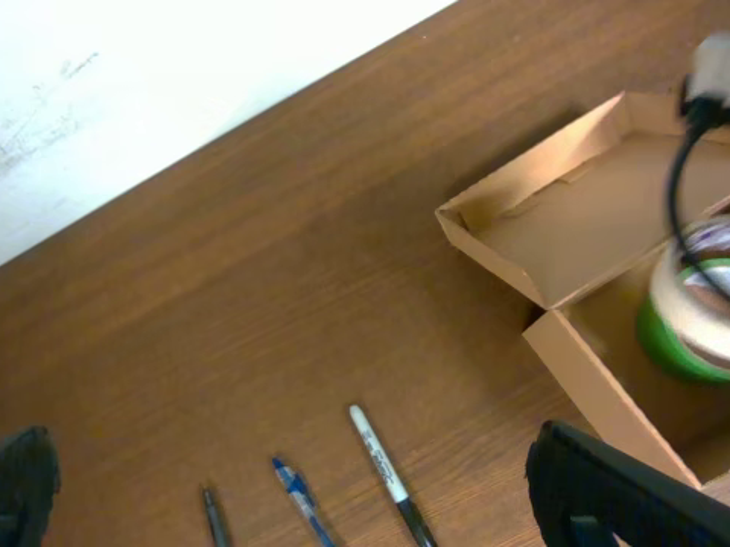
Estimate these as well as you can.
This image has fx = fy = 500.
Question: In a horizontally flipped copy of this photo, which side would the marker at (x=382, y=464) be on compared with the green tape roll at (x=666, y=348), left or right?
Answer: right

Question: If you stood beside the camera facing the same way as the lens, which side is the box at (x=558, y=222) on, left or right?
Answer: right

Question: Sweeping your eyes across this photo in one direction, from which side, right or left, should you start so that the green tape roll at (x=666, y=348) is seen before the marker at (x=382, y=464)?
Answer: right

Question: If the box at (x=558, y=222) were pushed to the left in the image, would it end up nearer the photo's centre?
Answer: yes

